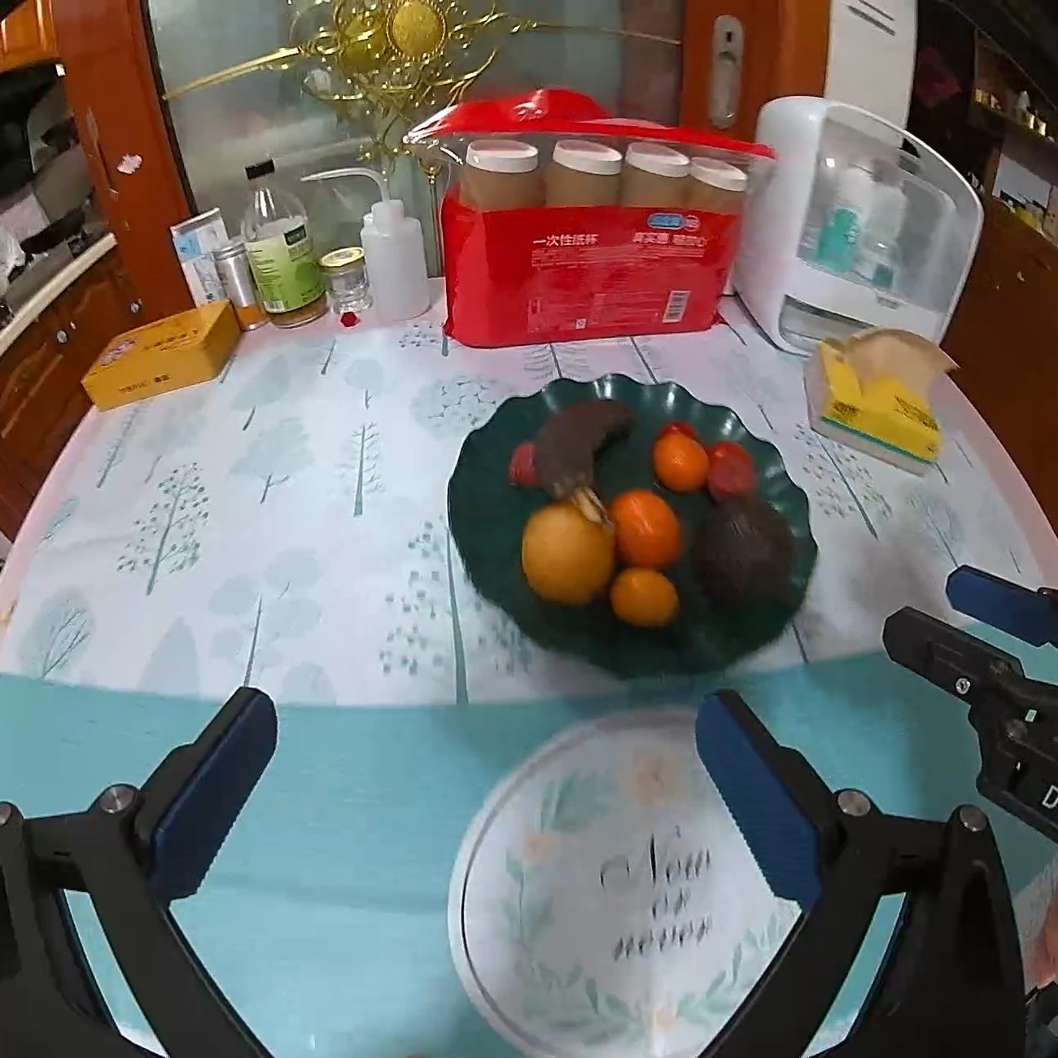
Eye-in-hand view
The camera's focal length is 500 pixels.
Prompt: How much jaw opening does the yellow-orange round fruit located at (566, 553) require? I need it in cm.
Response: 4.8 centimeters

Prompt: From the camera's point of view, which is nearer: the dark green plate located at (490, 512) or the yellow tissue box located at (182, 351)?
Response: the dark green plate

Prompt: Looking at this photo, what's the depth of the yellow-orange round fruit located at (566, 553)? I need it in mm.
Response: 252 millimeters

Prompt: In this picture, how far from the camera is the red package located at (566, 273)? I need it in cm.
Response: 37.1 centimeters

